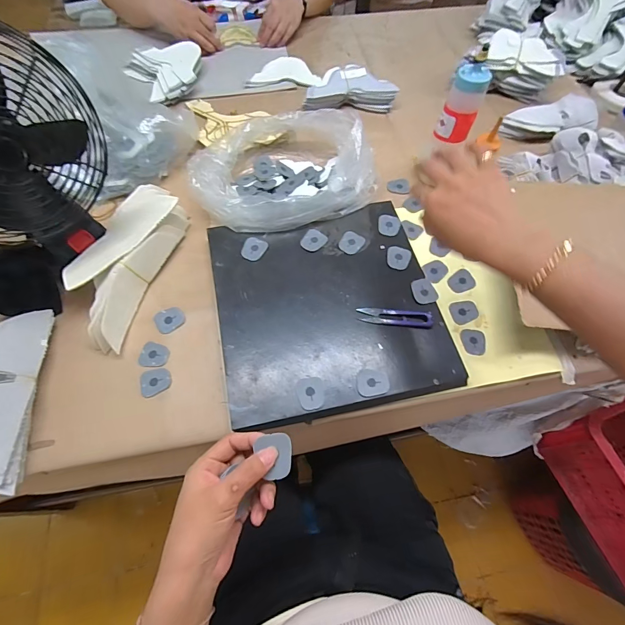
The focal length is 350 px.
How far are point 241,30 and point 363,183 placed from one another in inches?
23.91

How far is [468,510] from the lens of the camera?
105.8 centimetres

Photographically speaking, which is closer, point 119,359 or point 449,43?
point 119,359

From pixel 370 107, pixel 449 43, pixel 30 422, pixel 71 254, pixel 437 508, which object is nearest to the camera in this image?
pixel 30 422

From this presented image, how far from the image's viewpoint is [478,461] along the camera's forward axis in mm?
1101

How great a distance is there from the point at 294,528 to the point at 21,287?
548 millimetres

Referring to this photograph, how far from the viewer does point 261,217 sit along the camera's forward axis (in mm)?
517

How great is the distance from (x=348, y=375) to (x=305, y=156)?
1.384ft

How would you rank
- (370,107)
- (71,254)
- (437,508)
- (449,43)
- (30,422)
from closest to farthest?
1. (30,422)
2. (71,254)
3. (370,107)
4. (449,43)
5. (437,508)

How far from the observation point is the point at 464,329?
49.0cm

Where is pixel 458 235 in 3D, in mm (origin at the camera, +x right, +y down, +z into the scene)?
(138, -73, 330)

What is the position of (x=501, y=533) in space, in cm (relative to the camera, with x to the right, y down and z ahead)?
(55.4, 64.8, 101.7)

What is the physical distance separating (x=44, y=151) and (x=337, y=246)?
392 mm

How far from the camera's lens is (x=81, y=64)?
49.2 centimetres

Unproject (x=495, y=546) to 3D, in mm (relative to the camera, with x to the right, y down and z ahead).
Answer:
(530, 676, 1006)

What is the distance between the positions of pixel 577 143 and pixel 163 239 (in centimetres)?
70.5

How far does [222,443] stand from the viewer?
32.3cm

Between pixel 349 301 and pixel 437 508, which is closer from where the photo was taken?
pixel 349 301

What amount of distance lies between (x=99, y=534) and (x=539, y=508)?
4.073ft

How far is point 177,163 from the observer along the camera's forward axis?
612 millimetres

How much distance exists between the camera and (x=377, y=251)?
521mm

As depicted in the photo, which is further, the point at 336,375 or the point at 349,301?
the point at 349,301

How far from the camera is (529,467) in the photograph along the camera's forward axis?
3.100 ft
